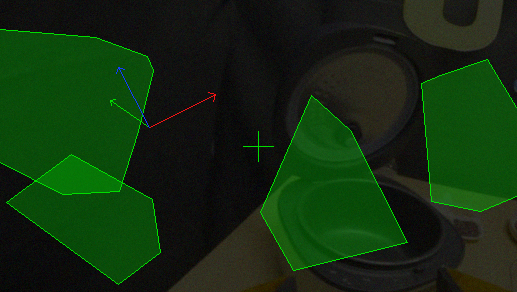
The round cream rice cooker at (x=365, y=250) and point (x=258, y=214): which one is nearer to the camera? round cream rice cooker at (x=365, y=250)
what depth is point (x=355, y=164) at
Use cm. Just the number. 45.2
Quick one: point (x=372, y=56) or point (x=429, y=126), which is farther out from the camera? point (x=429, y=126)
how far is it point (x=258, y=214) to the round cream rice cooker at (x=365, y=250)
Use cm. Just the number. 27.8
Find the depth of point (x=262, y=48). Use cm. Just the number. 90.5
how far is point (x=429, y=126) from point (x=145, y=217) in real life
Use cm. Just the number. 95.4
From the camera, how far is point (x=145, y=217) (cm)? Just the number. 84.5
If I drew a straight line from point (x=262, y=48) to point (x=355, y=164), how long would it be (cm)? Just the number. 62.2
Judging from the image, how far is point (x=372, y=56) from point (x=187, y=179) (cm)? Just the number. 77.2
